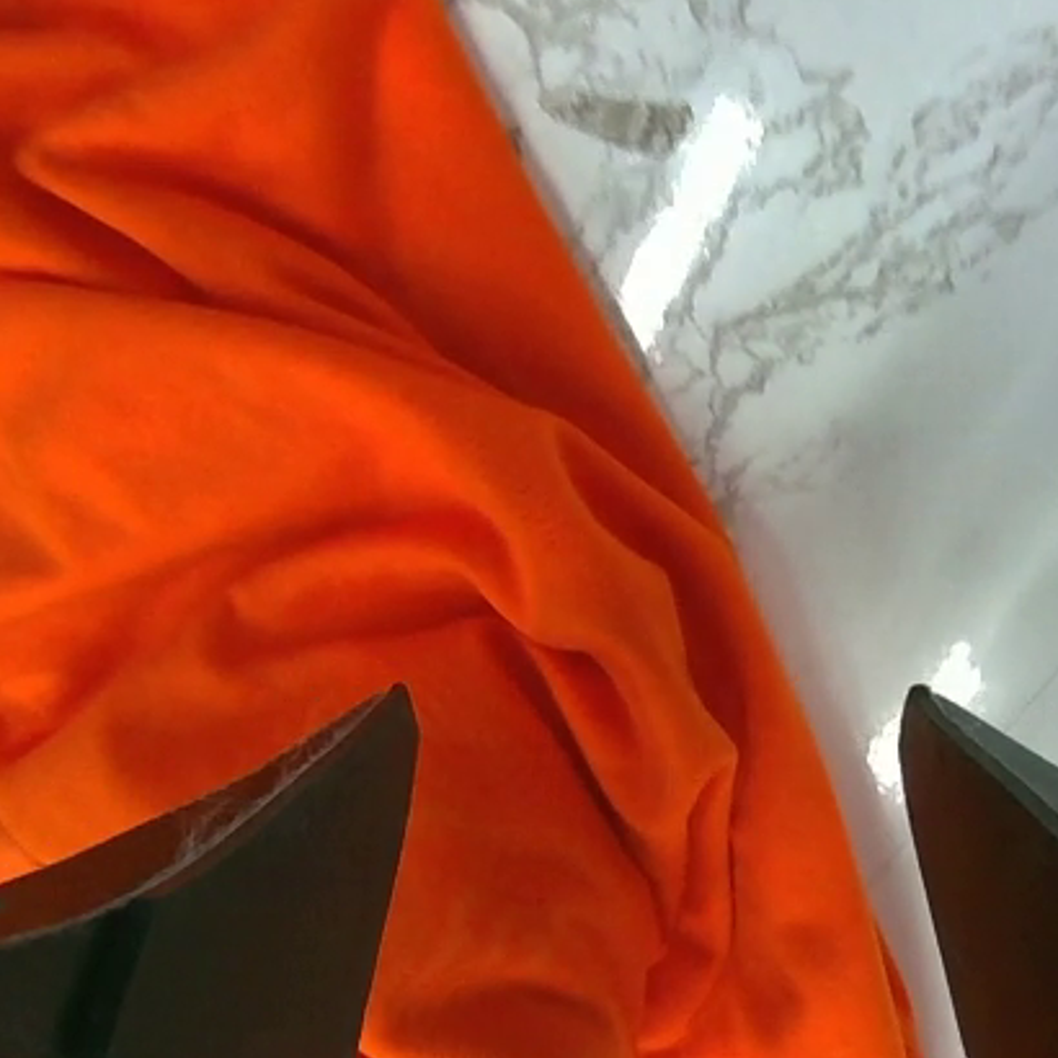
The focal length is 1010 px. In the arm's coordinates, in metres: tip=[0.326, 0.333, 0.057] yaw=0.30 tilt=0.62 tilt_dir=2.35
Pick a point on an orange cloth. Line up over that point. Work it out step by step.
Orange cloth: pixel (249, 416)
Going straight down, the gripper lands at: (678, 688)
Gap right in the image: about -0.075 m
Gap up in the image: about 0.040 m
Image right, in the arm's axes = (cos(yaw), sin(yaw)) = (cos(0.30), sin(0.30)) = (0.955, 0.296)
Image up, in the arm's axes = (-sin(yaw), cos(yaw)) = (-0.296, 0.955)
Move = gap right * image right + gap up * image up = -0.075 * (0.955, 0.296) + 0.040 * (-0.296, 0.955) = (-0.083, 0.016) m
Target = tip + move = (0.326, 0.333) + (-0.083, 0.016) = (0.243, 0.349) m
Distance to move = sqrt((-0.083)^2 + 0.016^2) = 0.085 m
Lined up before moving (within 0.02 m)? 0.085 >= 0.02, so no
